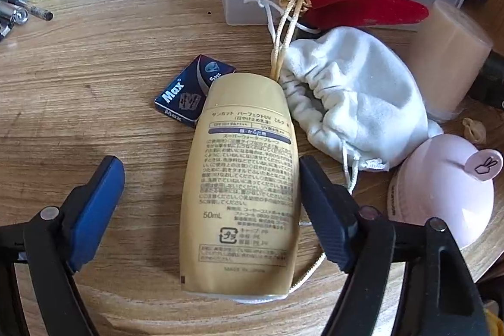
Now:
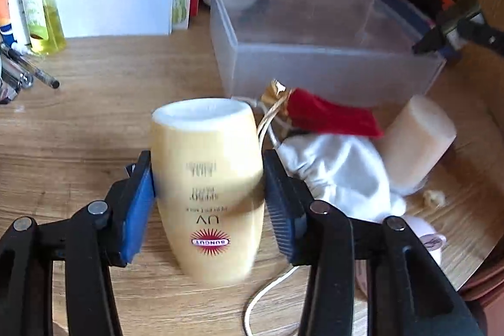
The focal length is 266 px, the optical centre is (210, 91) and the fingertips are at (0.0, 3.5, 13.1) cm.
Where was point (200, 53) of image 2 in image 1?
out of view
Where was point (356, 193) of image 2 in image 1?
[384, 102]
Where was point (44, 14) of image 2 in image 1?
out of view
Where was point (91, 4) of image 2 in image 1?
out of view
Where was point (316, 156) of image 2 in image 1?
[328, 59]
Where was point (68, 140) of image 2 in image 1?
[53, 62]
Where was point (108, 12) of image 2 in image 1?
out of view
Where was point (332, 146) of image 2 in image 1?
[347, 46]
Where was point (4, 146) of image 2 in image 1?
out of view
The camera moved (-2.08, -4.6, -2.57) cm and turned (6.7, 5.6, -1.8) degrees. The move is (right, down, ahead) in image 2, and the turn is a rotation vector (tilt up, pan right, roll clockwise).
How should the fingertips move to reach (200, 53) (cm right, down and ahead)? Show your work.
Match in image 1: out of view, so can't triangulate
Estimated depth ≈ 29.8 cm
Right of the camera = (x - centre x) · depth / focal length = (200 - 210) · 29.8 / 266 = -1.1 cm
Down from the camera = (y - centre y) · depth / focal length = (53 - 91) · 29.8 / 266 = -4.3 cm
Offset = (right, down, depth) - fingertips = (-1.1, -4.3, 29.8) - (0.0, 3.5, 13.1) = (-1.1, -7.8, 16.7) cm
Is that point where the fingertips would close? no
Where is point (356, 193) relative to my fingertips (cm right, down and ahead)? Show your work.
Match in image 1: (384, 102)
Lens distortion: too large to triangulate
Estimated depth ≈ 14.4 cm
Right of the camera ≈ 9.4 cm
Down from the camera ≈ 6.6 cm
Offset = (right, down, depth) - fingertips = (9.4, 6.6, 14.4) - (0.0, 3.5, 13.1) = (9.4, 3.1, 1.3) cm
Is that point where the fingertips would close? no
